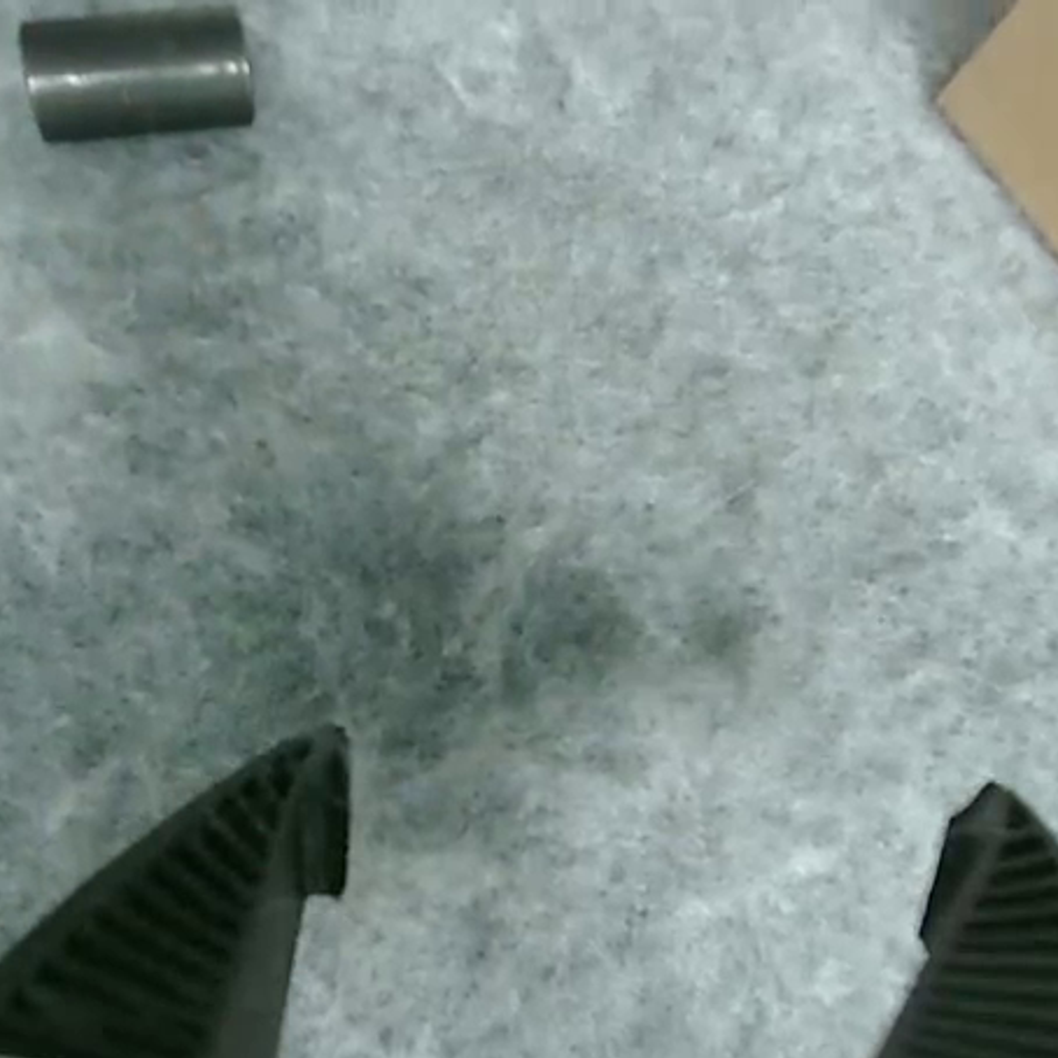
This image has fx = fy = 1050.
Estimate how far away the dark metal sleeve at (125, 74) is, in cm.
15.6
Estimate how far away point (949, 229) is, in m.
0.19
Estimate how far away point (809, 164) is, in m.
0.19
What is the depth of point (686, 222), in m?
0.18
